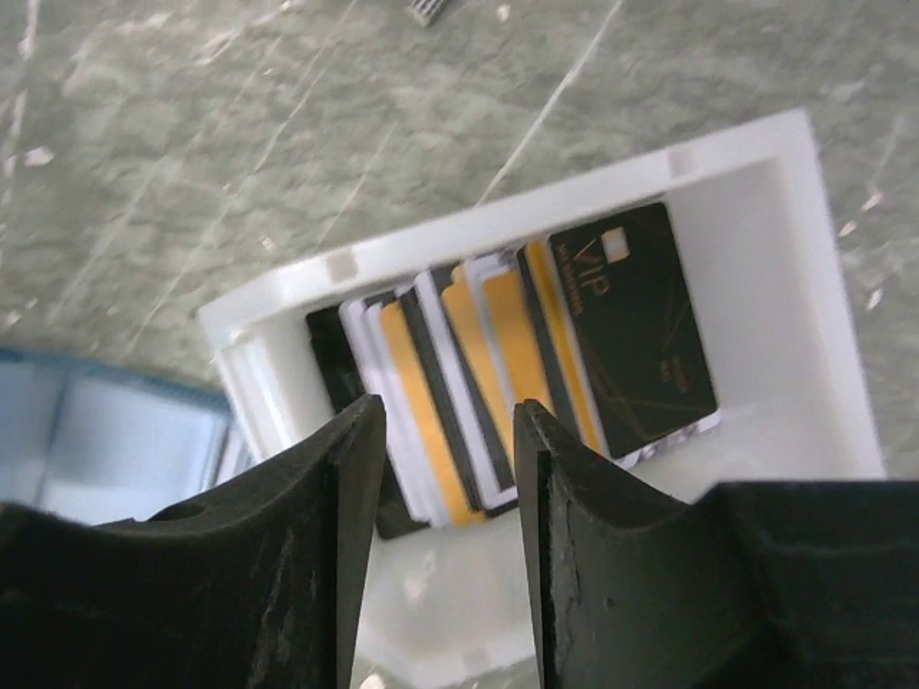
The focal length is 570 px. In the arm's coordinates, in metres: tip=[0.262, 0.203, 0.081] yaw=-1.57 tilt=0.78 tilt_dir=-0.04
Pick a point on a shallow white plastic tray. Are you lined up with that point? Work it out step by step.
Shallow white plastic tray: pixel (445, 617)
Going straight down, the gripper lands at: (456, 372)
Gap right in the picture ≈ -0.004 m
Gap up in the picture ≈ -0.066 m
Picture right, in the arm's axes = (cos(yaw), sin(yaw)) = (cos(-1.57), sin(-1.57)) = (0.001, -1.000)
Picture up, in the arm's axes = (-sin(yaw), cos(yaw)) = (1.000, 0.001)
Move = gap right × picture right + gap up × picture up = -0.004 × (0.001, -1.000) + (-0.066) × (1.000, 0.001) = (-0.066, 0.004) m
New position = tip + move = (0.262, 0.203) + (-0.066, 0.004) = (0.196, 0.207) m
Distance to move = √((-0.066)² + 0.004²) = 0.066 m
Lined up (within 0.02 m)? 0.066 ≥ 0.02, so no
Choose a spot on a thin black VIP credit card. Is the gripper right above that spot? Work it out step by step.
Thin black VIP credit card: pixel (618, 264)
Going straight down, the gripper lands at: (456, 372)
Gap right in the picture ≈ 0.058 m
Gap up in the picture ≈ 0.038 m
Picture right, in the arm's axes = (cos(yaw), sin(yaw)) = (cos(-1.57), sin(-1.57)) = (0.001, -1.000)
Picture up, in the arm's axes = (-sin(yaw), cos(yaw)) = (1.000, 0.001)
Move = gap right × picture right + gap up × picture up = 0.058 × (0.001, -1.000) + 0.038 × (1.000, 0.001) = (0.038, -0.058) m
New position = tip + move = (0.262, 0.203) + (0.038, -0.058) = (0.300, 0.145) m
Distance to move = √(0.038² + (-0.058)²) = 0.069 m
Lined up (within 0.02 m)? 0.069 ≥ 0.02, so no
